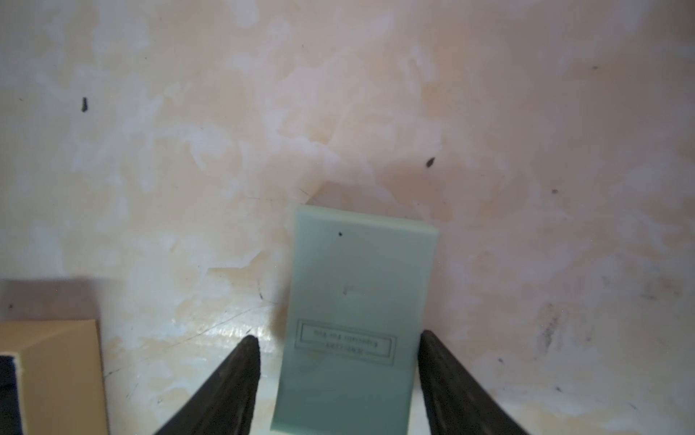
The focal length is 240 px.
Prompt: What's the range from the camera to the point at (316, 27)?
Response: 0.102 metres or so.

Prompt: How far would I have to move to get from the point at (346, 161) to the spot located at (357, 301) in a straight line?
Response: They're about 0.052 metres apart.

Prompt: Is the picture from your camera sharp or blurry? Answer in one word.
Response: Blurry

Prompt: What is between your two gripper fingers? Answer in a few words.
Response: A pale green rectangular block

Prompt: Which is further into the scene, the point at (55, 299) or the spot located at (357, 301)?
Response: That would be the point at (55, 299).

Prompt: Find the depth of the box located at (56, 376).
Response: Looks like 0.099 metres.

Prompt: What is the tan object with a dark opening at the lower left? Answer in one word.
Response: Box

